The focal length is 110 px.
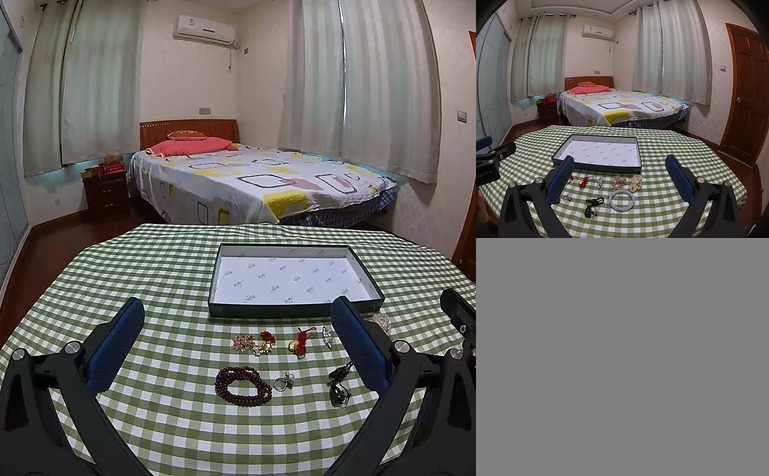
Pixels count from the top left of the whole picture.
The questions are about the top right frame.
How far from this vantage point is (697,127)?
4.820ft

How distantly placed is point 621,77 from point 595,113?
7.364 feet

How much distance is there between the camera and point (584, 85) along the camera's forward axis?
7.552 ft

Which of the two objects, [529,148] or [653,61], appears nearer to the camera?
[529,148]

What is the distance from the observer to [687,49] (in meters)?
1.173

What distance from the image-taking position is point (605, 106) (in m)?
0.998

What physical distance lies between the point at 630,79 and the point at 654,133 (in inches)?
84.65

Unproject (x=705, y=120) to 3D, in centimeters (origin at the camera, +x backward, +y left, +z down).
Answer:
(-132.9, -132.2, -7.9)

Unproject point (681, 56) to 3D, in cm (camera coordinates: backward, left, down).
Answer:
(-129.9, -98.4, -107.1)

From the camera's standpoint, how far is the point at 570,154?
0.436 m

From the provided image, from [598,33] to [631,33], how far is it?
87.7 cm

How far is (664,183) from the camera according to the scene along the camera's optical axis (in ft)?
0.989

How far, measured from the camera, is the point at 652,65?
181.0cm

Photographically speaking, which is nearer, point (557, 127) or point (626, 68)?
point (557, 127)

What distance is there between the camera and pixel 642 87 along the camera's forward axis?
2.105 metres

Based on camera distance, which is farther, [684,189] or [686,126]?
[686,126]

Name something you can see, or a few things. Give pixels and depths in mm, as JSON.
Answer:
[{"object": "tray", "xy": [563, 153], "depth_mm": 437}]

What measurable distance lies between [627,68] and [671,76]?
4.266ft
